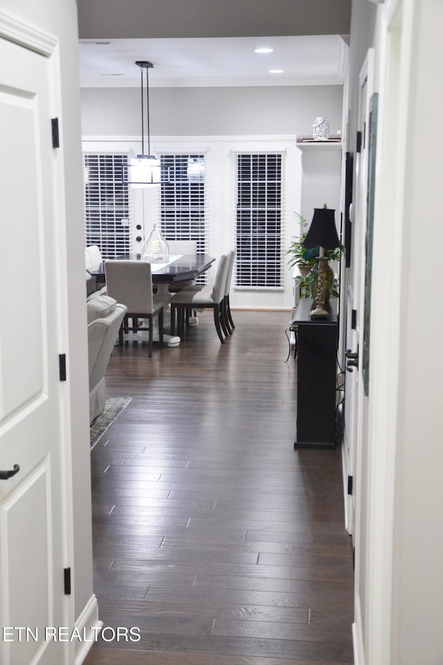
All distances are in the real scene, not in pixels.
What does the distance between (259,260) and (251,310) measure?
0.75 m

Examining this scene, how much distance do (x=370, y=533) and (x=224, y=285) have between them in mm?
6689

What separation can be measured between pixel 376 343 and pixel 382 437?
0.92 ft

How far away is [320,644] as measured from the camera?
2.80 metres

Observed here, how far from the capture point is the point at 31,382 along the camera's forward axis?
7.49ft

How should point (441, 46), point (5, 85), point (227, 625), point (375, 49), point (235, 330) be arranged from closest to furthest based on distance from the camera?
point (441, 46) → point (5, 85) → point (375, 49) → point (227, 625) → point (235, 330)

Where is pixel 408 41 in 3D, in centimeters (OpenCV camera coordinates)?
(38, -59, 149)

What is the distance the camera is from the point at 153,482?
4.46 meters

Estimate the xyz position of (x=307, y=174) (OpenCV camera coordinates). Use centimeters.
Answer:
(92, -168, 787)

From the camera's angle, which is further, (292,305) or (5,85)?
(292,305)

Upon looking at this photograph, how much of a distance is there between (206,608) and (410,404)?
188 cm

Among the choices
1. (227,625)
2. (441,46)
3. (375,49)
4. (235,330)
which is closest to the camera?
(441,46)

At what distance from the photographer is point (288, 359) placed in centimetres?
775

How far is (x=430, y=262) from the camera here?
4.82 ft

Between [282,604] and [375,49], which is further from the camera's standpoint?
[282,604]

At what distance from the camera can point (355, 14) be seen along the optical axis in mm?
3875

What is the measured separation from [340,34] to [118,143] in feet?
22.0

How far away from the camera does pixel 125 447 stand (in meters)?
5.08

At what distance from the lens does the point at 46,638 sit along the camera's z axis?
2406mm

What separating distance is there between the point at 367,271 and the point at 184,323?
22.9ft

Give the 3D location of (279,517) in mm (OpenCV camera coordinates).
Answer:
(313, 992, 3965)

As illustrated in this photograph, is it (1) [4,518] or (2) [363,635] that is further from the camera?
(2) [363,635]

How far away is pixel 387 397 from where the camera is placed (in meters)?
1.87
